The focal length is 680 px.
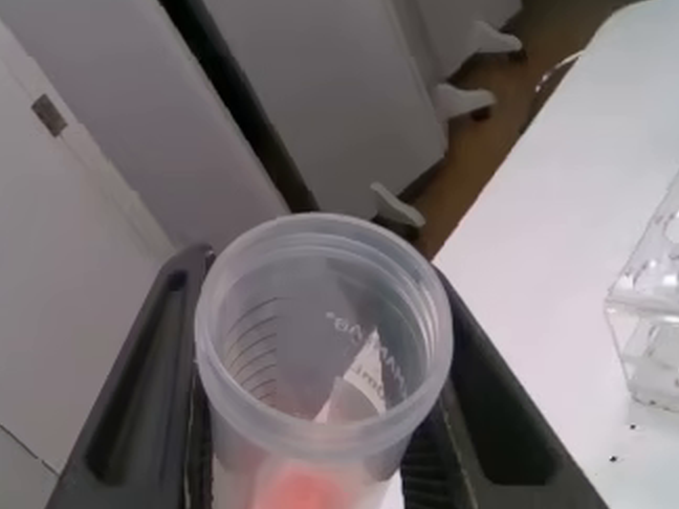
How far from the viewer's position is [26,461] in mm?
1027

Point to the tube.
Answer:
(311,415)

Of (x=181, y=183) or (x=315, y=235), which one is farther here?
(x=181, y=183)

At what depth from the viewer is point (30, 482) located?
103.5 cm

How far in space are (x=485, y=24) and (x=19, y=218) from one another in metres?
1.778

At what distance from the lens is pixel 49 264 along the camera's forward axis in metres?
0.844

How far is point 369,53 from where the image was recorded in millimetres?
1666

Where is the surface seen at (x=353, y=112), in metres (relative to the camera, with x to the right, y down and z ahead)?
(0.024, -0.340, 1.678)

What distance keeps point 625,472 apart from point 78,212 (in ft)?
2.176

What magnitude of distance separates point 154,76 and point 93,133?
12.6 cm

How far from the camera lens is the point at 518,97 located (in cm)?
200.9

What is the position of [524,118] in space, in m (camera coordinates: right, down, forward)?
(0.477, -0.356, 1.914)

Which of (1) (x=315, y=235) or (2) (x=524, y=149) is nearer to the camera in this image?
(1) (x=315, y=235)

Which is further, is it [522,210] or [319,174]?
[319,174]

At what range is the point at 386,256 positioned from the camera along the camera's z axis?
98 mm

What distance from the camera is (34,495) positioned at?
41.05 inches

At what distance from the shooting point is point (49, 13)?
2.943 ft
